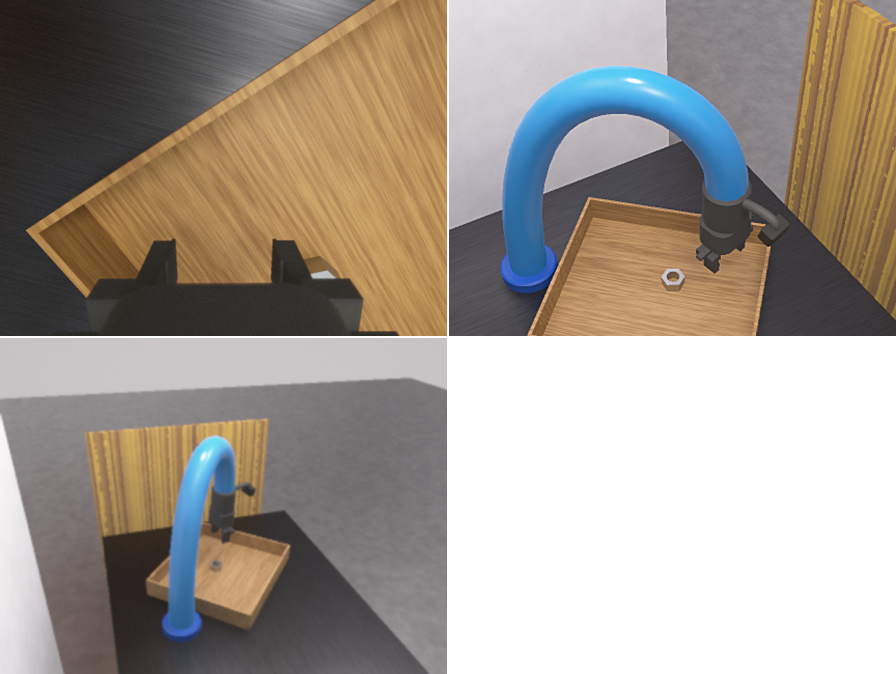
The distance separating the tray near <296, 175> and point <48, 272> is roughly 207 millimetres.
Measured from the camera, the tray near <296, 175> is 183 millimetres away.
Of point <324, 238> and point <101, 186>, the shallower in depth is point <101, 186>.
